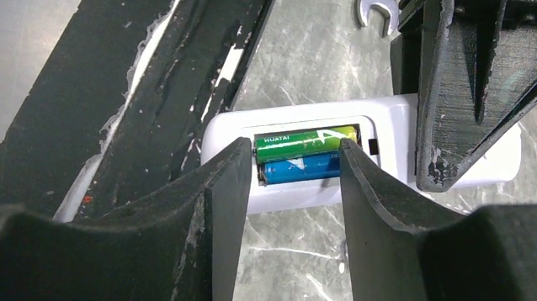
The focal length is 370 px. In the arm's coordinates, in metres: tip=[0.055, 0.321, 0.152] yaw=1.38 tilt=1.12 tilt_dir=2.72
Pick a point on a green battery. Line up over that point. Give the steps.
Green battery: at (302, 144)
Where the gripper would land: (293, 146)
Error right in the picture ≈ 0.003 m
Error up in the picture ≈ 0.001 m
Picture right, in the arm's axes = (cos(yaw), sin(yaw)) = (cos(1.38), sin(1.38)) = (0.190, 0.982)
Picture up, in the arm's axes = (-sin(yaw), cos(yaw)) = (-0.982, 0.190)
Move = error right × picture right + error up × picture up = 0.003 × (0.190, 0.982) + 0.001 × (-0.982, 0.190) = (0.000, 0.003) m
Goal = tip + move = (0.055, 0.321) + (0.000, 0.003) = (0.055, 0.324) m
Length of the move = √(0.000² + 0.003²) = 0.003 m
Lined up to begin with (within 0.02 m)? 0.003 < 0.02, so yes
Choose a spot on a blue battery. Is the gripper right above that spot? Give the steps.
Blue battery: at (320, 166)
Where the gripper would land: (293, 146)
Error right in the picture ≈ 0.011 m
Error up in the picture ≈ -0.008 m
Picture right, in the arm's axes = (cos(yaw), sin(yaw)) = (cos(1.38), sin(1.38)) = (0.190, 0.982)
Picture up, in the arm's axes = (-sin(yaw), cos(yaw)) = (-0.982, 0.190)
Move = error right × picture right + error up × picture up = 0.011 × (0.190, 0.982) + (-0.008) × (-0.982, 0.190) = (0.010, 0.009) m
Goal = tip + move = (0.055, 0.321) + (0.010, 0.009) = (0.065, 0.330) m
Length of the move = √(0.010² + 0.009²) = 0.013 m
Lined up (within 0.02 m)? 0.013 < 0.02, so yes
